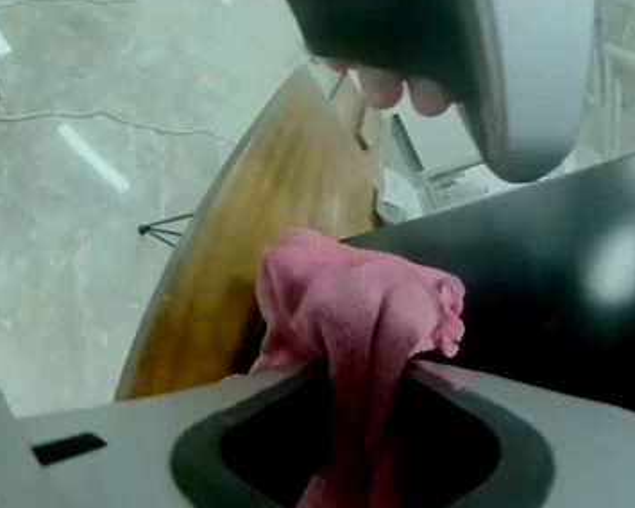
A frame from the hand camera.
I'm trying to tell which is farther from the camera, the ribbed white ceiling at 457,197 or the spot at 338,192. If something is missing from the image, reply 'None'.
None
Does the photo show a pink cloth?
Yes.
